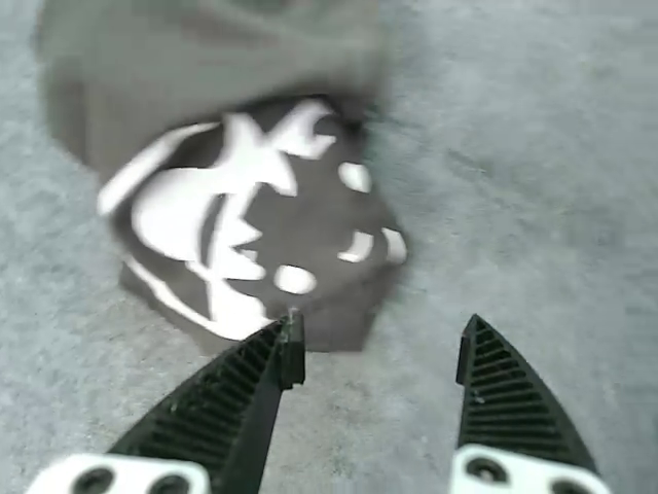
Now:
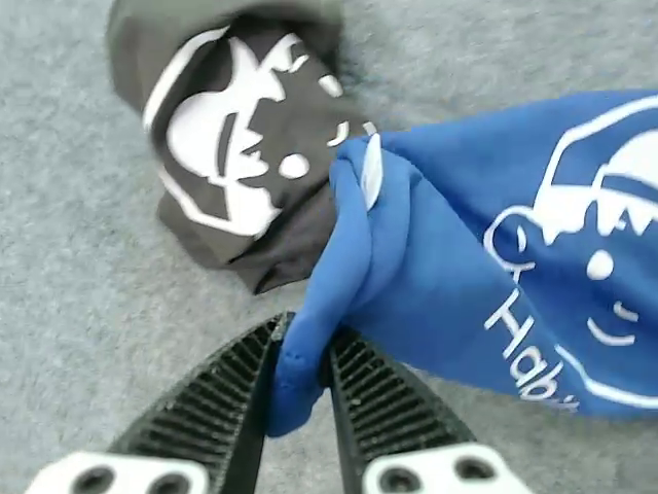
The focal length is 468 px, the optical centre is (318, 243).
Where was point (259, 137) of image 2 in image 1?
[256, 233]
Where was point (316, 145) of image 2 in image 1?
[326, 256]
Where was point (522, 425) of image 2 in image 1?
hidden
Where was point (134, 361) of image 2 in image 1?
[96, 406]
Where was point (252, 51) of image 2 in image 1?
[254, 121]
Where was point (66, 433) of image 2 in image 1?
[27, 467]
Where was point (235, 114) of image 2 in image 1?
[227, 196]
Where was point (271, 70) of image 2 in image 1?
[281, 152]
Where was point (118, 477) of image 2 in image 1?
on the gripper
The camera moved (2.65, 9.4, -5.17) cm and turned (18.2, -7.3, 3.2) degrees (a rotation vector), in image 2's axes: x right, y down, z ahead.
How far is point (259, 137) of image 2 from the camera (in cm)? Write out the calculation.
Match in image 1: (256, 233)
Lens distortion: small
Without the rotation = (256, 233) rotated by (-18.2, 7.3, -3.2) degrees = (319, 387)
Parallax in y = 387 − 137 = 250 px
Pixels from centre = 387 − 243 = 144 px
Depth = (focal length × move down − pixels from centre × move ahead) ÷ parallax = (468 × 9.4 − 144 × (-5.17)) ÷ 250 = (4399.2 − (-744.48)) ÷ 250 = 5143.68 ÷ 250 = 20.6 cm
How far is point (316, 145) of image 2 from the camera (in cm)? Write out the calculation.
Match in image 1: (326, 256)
Lens distortion: small
Without the rotation = (326, 256) rotated by (-18.2, 7.3, -3.2) degrees = (394, 410)
Parallax in y = 410 − 145 = 265 px
Pixels from centre = 410 − 243 = 167 px
Depth = (focal length × move down − pixels from centre × move ahead) ÷ parallax = (468 × 9.4 − 167 × (-5.17)) ÷ 265 = (4399.2 − (-863.39)) ÷ 265 = 5262.59 ÷ 265 = 19.9 cm
